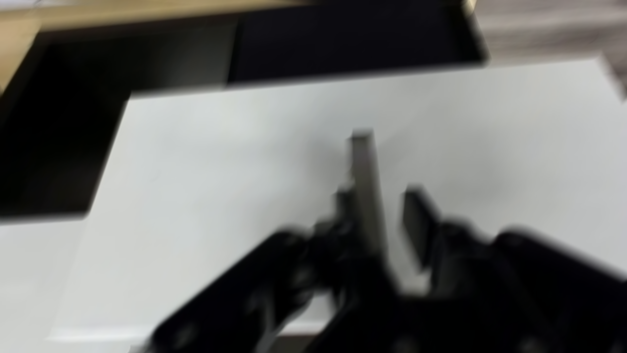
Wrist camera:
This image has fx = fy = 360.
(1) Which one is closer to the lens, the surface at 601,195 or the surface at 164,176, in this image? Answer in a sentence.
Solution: Weighing the surface at 601,195 against the surface at 164,176 for camera distance, the nearer is the surface at 601,195.
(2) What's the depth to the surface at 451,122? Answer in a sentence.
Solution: Looking through the camera, the surface at 451,122 is about 23.4 cm away.
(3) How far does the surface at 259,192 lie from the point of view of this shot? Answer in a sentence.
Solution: From where the picture was taken, the surface at 259,192 is about 21.9 cm away.
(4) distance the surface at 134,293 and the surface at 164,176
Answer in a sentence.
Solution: Measured point to point, the surface at 134,293 and the surface at 164,176 are 7.5 cm apart.
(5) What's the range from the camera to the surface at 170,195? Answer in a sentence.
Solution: The surface at 170,195 is at a depth of 22.4 cm.
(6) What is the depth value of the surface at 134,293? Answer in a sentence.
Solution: The depth at the surface at 134,293 is 19.2 cm.
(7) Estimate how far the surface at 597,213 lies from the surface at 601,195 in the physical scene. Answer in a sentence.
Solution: From the surface at 601,195 to the surface at 597,213 it is 1.2 cm.
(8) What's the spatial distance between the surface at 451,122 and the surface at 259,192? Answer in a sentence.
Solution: The 3D distance between the surface at 451,122 and the surface at 259,192 comes to 13.1 cm.
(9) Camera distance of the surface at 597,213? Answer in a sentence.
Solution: The camera sees the surface at 597,213 at a depth of 19.1 cm.
